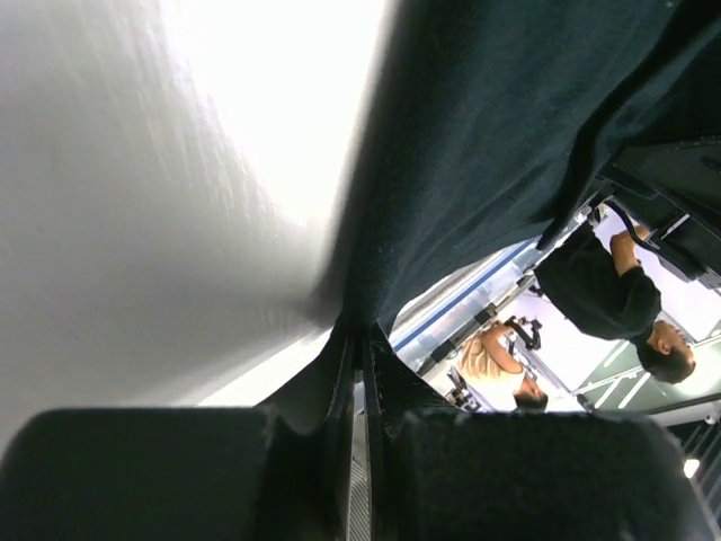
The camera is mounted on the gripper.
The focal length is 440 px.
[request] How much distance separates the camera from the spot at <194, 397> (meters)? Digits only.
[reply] 0.124
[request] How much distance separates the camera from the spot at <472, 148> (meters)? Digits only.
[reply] 0.105
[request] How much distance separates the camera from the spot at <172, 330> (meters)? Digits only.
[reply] 0.083
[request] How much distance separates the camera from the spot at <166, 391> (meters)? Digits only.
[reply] 0.105
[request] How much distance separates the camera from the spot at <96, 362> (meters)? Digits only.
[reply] 0.073
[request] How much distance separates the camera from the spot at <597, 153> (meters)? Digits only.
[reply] 0.179
